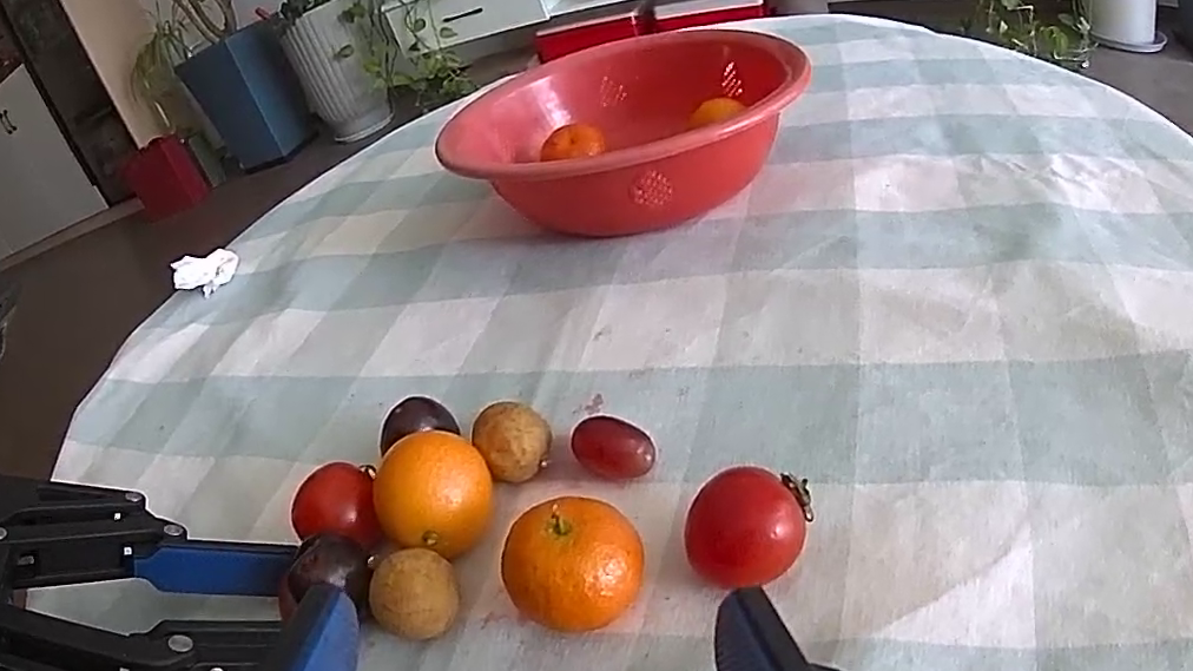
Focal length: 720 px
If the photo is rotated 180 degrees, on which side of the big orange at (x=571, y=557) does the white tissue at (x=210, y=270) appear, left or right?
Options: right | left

right

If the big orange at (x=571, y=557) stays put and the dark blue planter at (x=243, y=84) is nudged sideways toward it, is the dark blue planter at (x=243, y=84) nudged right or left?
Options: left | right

right

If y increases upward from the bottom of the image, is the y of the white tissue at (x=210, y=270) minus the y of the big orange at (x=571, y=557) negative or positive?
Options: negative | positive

positive

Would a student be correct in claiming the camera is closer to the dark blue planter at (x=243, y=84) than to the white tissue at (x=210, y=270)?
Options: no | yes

no

